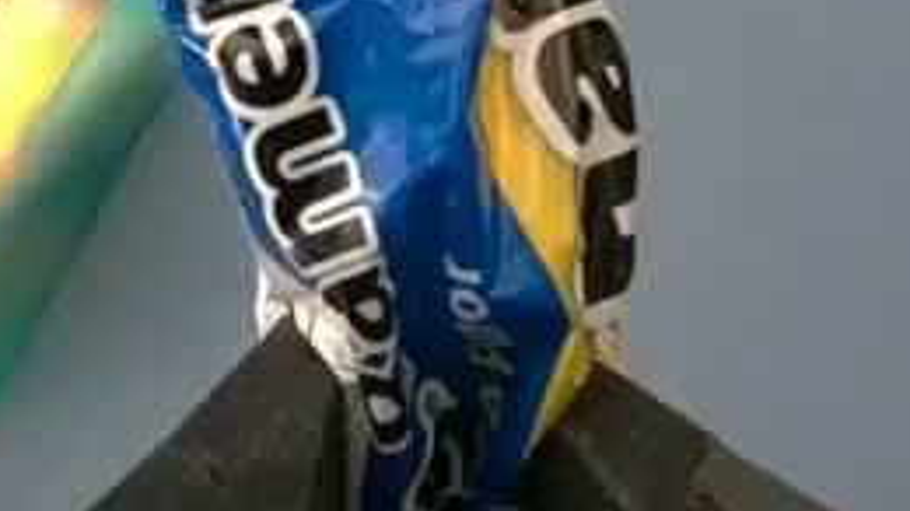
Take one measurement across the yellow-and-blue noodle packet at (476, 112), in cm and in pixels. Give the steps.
Actual size ≈ 3.0 cm
Edges: (231, 169), (630, 77)
Size in pixels = √((630 − 231)² + (169 − 77)²) = 409 px
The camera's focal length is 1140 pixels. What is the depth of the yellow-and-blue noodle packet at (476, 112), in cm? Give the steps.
Depth = focal length × actual size / size in pixels = 1140 × 3.0 / 409 = 8.4 cm
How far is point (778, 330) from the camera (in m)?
0.319
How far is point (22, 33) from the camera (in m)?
0.360
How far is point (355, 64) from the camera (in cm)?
8.1
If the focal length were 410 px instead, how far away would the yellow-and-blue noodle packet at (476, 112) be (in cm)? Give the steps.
Depth = focal length × actual size / size in pixels = 410 × 3.0 / 409 = 3.0 cm
